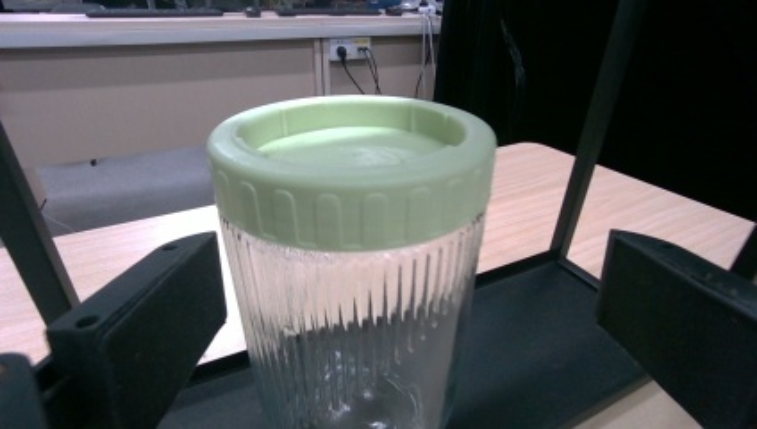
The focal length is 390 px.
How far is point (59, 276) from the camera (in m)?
0.139
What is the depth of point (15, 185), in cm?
11.8
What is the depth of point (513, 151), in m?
0.546
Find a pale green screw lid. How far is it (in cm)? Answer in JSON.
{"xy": [350, 172], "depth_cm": 8.1}
